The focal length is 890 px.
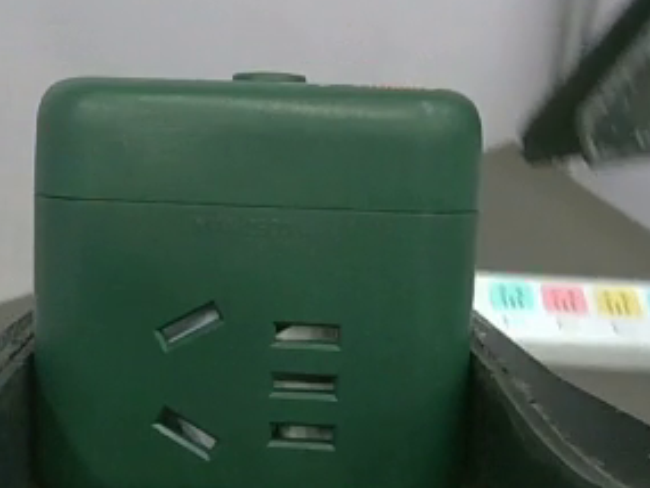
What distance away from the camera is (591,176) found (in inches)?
39.43

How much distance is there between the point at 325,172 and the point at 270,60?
2.368 ft

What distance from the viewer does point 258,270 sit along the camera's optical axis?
0.350 ft

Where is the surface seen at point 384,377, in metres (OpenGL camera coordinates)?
(0.007, -0.016, -0.109)

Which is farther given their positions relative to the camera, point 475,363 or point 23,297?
point 23,297

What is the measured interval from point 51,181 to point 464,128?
0.164 ft

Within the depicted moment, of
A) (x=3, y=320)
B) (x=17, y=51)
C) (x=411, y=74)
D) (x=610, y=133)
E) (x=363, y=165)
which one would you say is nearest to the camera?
(x=363, y=165)

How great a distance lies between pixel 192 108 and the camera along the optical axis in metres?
0.104

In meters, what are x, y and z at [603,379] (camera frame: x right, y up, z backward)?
(0.217, -0.106, -0.726)

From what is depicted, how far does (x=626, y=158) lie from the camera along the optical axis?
19.7 cm

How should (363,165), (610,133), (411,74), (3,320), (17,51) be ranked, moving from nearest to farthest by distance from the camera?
(363,165) → (610,133) → (17,51) → (3,320) → (411,74)

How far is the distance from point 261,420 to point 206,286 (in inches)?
0.69

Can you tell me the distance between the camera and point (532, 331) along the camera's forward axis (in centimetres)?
72.5

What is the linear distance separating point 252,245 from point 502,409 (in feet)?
0.113

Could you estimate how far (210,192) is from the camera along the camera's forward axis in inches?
4.13

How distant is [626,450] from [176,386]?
0.051 m

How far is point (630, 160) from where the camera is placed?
19.6 cm

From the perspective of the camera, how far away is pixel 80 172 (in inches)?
4.10

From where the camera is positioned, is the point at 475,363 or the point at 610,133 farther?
the point at 610,133

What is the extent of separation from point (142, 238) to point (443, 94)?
0.040 m

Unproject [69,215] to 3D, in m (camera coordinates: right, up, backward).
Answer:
(-0.031, 0.003, -0.105)

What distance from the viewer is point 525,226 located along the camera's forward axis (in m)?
0.889

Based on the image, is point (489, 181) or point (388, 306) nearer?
point (388, 306)
